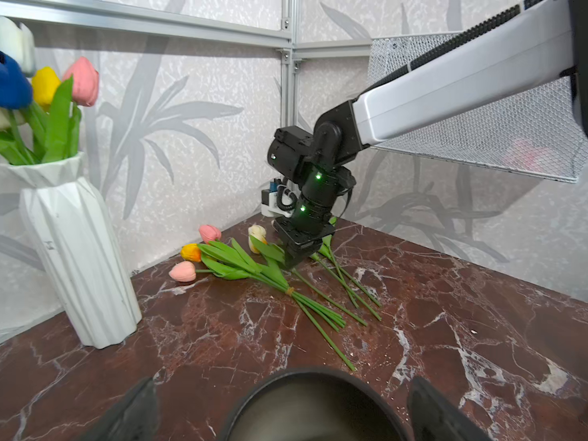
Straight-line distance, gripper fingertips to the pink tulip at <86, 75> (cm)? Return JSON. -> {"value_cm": 36.4}
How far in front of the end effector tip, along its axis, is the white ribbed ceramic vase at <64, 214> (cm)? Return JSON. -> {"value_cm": 21.5}
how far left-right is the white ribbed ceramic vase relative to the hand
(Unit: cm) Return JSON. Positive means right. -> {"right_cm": -23.5}
